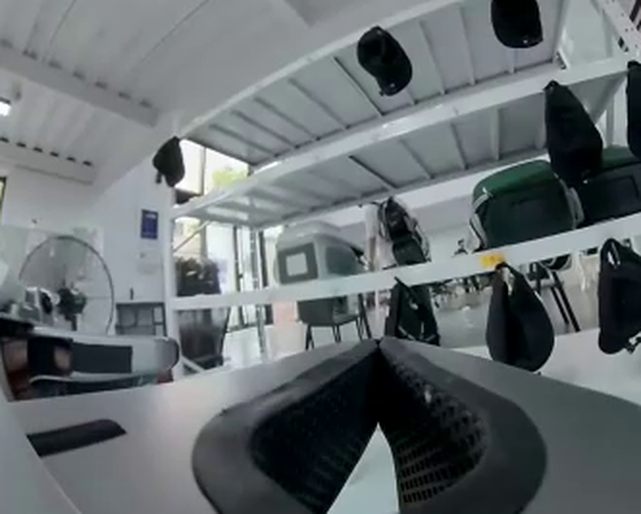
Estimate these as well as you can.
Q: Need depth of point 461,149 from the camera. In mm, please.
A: About 977mm from the camera.
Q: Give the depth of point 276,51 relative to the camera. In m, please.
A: I'd say 1.877m.
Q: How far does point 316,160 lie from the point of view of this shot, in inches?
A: Estimated at 36.1in.
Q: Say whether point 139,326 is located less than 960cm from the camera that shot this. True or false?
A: true
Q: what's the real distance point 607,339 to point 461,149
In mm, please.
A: About 819mm apart.
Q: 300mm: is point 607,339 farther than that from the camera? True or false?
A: true
